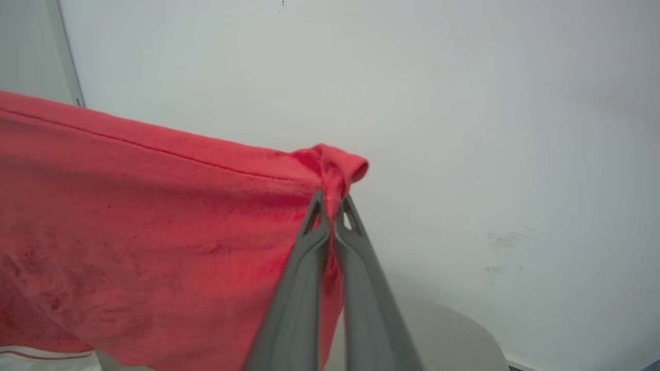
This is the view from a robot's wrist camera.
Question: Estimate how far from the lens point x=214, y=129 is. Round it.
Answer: 73 centimeters

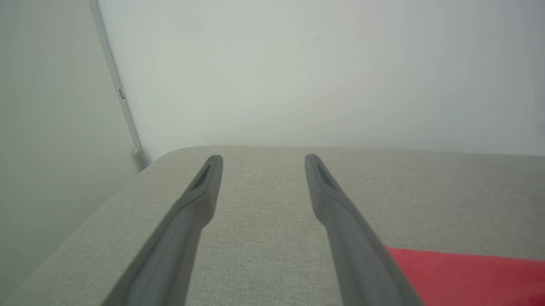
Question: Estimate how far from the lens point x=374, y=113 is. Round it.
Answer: 66 centimeters

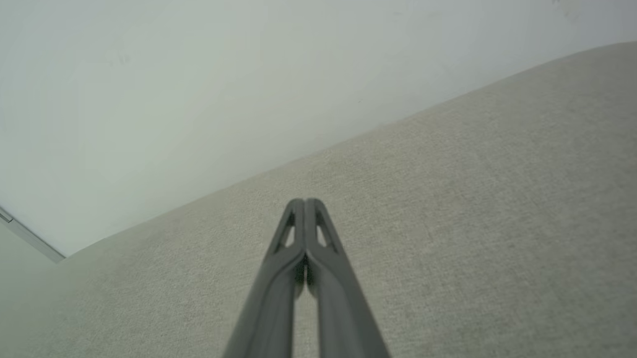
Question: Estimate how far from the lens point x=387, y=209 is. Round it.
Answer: 28 centimeters

